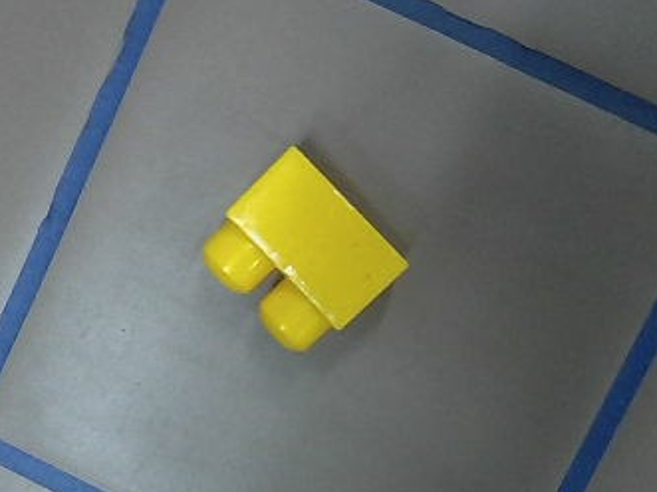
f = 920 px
Looking at this photo, what's the depth of the point at (584, 20)? Answer in m. A rough figure will do. Number only. 0.37
Has the point at (98, 68) got more than 0.8m of space between it and the camera? no
Please report the distance between the lens and the point at (261, 369). Answer in m. A rough figure will do. Number only. 0.38
What's the camera depth reading for the point at (475, 356)? Answer in m. A rough figure will do. Number only. 0.38
How far is the point at (342, 274) from me, looking through this camera? Answer in m. A rough figure will do. Number only. 0.35
How much distance lies between the point at (475, 356) and the point at (310, 318), point to point? Answer in m. A rough figure will do. Number only. 0.07
Tell me the distance from the camera to the point at (322, 159). Answer in m. A rough figure will do. Number only. 0.38
